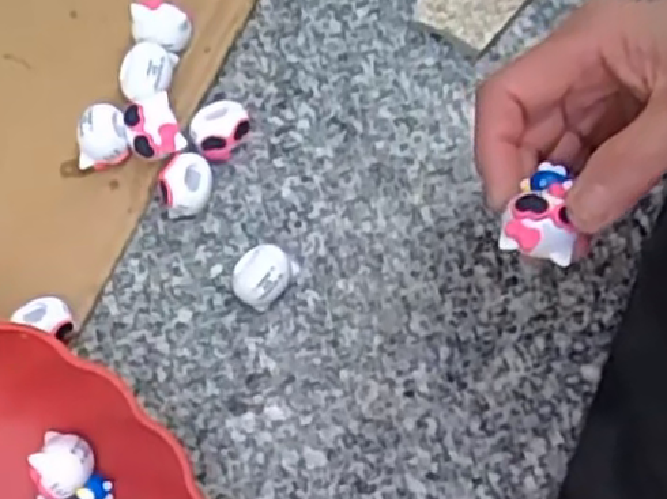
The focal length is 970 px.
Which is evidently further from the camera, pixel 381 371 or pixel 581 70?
pixel 381 371

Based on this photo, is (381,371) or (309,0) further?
(309,0)

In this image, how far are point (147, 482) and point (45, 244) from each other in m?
0.113

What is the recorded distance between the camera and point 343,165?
1.391 ft

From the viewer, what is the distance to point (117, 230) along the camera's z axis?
1.328 ft

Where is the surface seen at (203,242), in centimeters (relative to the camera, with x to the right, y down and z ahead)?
(-5.5, -0.3, 41.0)

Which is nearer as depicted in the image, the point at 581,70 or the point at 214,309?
the point at 581,70

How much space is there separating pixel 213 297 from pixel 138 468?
8.2 cm

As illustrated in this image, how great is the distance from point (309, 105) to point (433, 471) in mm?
166

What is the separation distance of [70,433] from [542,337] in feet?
0.638

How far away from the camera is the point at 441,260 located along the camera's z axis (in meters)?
0.414

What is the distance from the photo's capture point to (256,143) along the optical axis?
424 millimetres

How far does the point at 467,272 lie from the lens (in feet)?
1.357

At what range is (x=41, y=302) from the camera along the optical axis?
375mm

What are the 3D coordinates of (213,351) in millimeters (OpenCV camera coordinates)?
(-50, 42, 397)

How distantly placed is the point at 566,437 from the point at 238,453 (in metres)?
0.132

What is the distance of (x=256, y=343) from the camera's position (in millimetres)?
399

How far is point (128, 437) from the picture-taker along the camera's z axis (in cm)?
35.0

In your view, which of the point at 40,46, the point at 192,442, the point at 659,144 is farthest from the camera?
the point at 40,46

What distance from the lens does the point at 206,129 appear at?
1.323ft

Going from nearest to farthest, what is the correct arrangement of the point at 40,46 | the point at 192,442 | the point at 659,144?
the point at 659,144, the point at 192,442, the point at 40,46

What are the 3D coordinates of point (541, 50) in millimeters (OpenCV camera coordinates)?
(71, -68, 340)

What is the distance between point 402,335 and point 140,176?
0.128m
